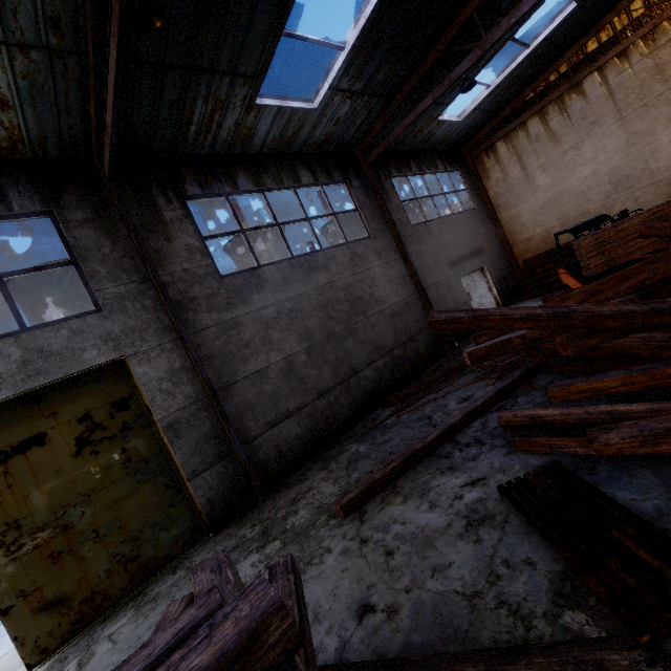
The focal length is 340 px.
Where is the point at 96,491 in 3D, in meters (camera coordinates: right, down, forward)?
(-4.15, 2.71, 5.84)

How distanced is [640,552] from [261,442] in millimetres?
6332

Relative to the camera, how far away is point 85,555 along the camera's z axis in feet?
18.2

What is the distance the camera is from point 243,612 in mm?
1344

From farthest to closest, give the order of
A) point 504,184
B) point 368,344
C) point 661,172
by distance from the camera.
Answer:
point 504,184 → point 661,172 → point 368,344

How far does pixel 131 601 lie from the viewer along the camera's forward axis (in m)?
5.60

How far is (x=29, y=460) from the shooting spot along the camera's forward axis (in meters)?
5.44

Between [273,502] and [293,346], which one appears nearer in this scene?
[273,502]

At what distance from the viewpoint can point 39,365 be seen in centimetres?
561

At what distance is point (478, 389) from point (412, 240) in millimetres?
6820

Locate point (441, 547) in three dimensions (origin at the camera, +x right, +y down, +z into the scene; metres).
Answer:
(1.20, 2.39, 3.78)

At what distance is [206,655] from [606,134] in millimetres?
18483

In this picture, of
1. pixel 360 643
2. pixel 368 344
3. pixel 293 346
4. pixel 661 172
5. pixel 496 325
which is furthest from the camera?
pixel 661 172

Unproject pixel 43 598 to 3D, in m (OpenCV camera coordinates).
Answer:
(-4.51, 4.05, 5.18)

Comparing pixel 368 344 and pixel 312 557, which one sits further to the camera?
pixel 368 344

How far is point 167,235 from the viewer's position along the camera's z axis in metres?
7.33

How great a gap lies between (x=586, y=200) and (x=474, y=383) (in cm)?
1161

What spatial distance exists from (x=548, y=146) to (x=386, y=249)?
31.1 ft

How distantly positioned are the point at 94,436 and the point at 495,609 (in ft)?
21.3

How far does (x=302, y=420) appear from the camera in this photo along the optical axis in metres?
8.19

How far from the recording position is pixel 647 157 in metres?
12.5

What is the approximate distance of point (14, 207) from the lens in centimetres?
590

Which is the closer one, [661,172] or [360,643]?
[360,643]
